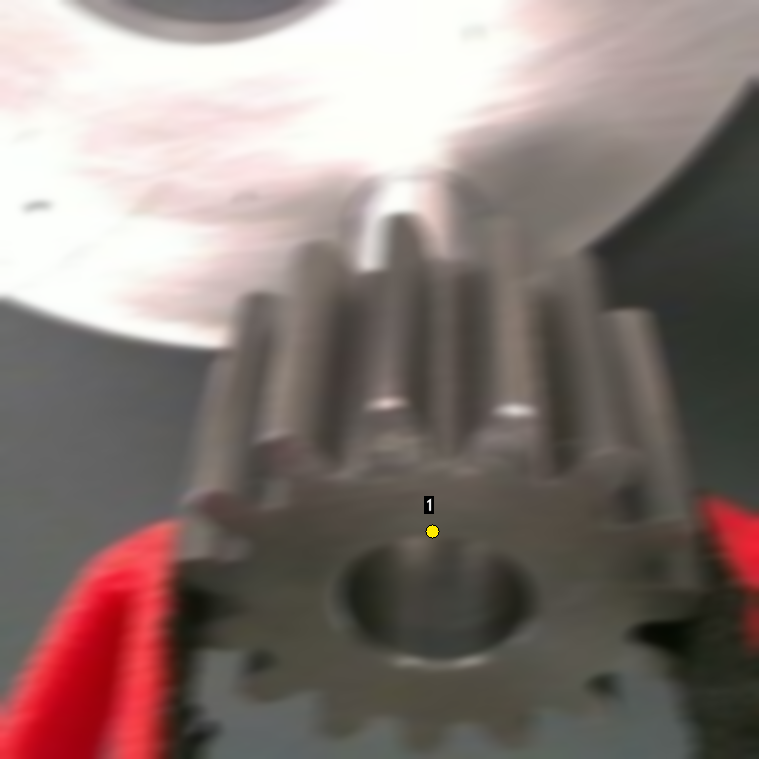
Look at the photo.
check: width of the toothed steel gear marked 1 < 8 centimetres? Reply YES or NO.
YES
